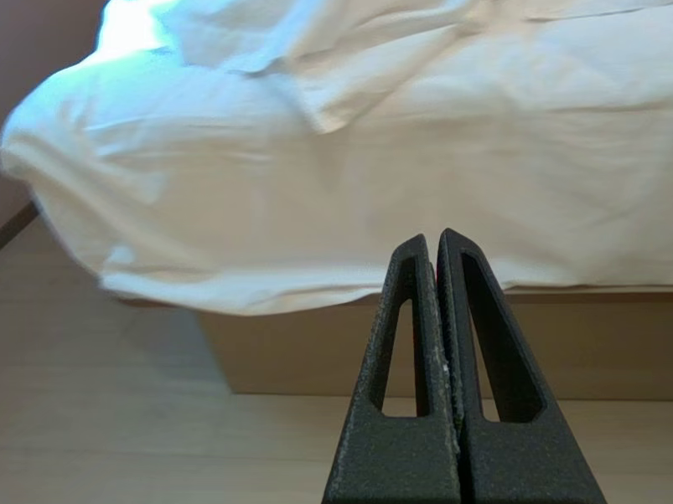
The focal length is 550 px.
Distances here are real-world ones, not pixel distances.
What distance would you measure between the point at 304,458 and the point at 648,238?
24.22 inches

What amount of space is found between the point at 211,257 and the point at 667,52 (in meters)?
0.593

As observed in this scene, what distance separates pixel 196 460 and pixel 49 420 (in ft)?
1.104

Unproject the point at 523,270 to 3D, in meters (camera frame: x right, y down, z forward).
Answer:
(0.222, 0.022, 0.637)

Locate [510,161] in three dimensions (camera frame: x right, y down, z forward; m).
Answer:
(0.189, -0.098, 0.584)

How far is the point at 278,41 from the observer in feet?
2.058

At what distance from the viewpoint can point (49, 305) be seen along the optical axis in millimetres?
1369

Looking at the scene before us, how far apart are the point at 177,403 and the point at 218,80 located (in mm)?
623

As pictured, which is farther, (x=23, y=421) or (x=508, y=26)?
(x=23, y=421)

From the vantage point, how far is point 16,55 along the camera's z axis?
5.652ft

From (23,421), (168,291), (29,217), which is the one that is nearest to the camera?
(168,291)

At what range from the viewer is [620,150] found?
54.8 cm

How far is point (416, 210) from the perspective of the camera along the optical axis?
0.647 meters

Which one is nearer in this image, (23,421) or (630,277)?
(630,277)

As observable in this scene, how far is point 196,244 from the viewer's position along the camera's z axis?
0.755m

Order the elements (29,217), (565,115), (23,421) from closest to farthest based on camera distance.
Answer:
1. (565,115)
2. (23,421)
3. (29,217)

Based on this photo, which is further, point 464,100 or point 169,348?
point 169,348

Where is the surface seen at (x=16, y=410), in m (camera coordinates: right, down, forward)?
(-0.618, 0.310, 1.103)

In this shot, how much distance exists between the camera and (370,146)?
61.9cm

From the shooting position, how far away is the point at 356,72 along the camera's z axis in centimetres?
59.1

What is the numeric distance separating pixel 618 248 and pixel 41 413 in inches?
41.62

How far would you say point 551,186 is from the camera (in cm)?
58.2

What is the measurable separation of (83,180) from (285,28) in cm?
32.5
